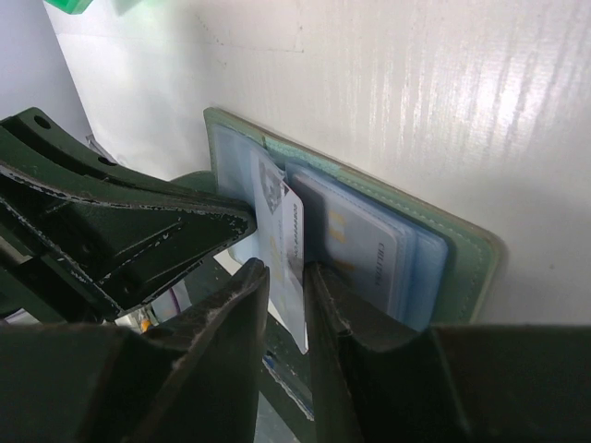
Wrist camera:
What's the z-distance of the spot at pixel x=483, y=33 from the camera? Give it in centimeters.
7.7 centimeters.
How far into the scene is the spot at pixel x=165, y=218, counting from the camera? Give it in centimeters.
17.7 centimeters.
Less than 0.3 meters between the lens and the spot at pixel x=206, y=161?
Yes.
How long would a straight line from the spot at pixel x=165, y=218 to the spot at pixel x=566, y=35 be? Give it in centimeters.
16.2 centimeters.
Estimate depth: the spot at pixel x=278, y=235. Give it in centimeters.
16.2 centimeters.
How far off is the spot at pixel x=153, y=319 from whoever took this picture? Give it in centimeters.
89.0 centimeters.
